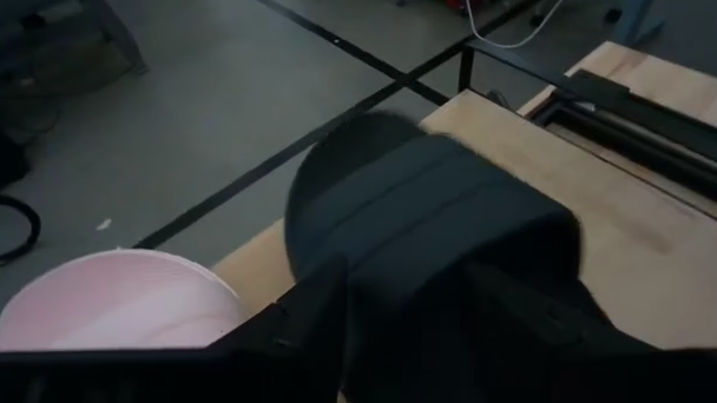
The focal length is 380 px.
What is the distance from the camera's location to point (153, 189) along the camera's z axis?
1624mm

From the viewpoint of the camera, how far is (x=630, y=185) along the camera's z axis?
379 millimetres

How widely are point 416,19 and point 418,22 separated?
3.6 cm

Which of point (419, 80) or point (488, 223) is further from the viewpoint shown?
point (419, 80)

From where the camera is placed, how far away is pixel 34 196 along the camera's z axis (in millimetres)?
1671

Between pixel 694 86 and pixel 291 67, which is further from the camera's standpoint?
pixel 291 67

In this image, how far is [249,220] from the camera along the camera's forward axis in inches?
57.66

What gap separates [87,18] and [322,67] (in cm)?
149.7

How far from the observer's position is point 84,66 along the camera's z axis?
2223 mm

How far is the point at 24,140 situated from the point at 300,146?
141.0 cm

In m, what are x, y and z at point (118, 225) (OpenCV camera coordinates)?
(-0.950, 0.096, 1.520)

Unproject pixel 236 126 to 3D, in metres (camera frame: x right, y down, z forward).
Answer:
(-0.574, -0.352, 1.815)

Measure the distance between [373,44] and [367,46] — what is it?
1.54 inches

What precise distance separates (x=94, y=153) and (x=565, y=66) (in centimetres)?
228.8

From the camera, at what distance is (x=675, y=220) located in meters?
0.35

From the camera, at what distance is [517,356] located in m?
0.07

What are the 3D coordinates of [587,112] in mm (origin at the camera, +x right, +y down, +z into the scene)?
(258, -100, 422)

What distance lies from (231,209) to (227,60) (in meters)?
1.09

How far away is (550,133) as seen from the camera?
431 mm

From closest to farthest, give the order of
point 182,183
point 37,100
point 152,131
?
point 182,183, point 152,131, point 37,100

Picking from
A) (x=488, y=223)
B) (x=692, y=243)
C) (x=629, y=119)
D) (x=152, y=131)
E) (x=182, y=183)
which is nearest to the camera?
(x=488, y=223)

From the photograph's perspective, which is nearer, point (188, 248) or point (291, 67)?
point (188, 248)

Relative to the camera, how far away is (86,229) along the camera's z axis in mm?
1524
